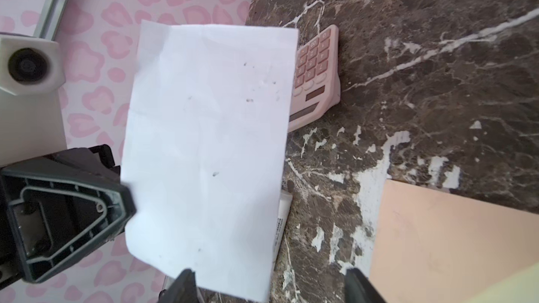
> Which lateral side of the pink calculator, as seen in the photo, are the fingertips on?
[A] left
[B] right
[A]
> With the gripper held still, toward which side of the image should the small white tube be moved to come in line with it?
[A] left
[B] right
[A]
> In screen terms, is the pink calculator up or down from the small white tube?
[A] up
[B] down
[A]
